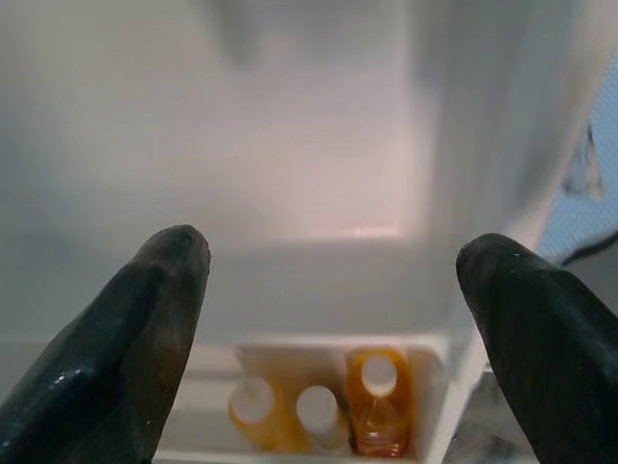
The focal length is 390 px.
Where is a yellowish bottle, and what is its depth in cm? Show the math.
Location: (258, 410)
Edges: (243, 432), (288, 409)
Size in the image = √((288 − 243)² + (432 − 409)²) = 51 px
Physical size ≈ 4.7 cm
Depth = focal length × physical size / size in the image = 390 × 4.7 / 51 = 35.9 cm
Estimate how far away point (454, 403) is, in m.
0.26
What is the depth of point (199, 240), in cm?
9.6
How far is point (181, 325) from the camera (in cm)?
7.9
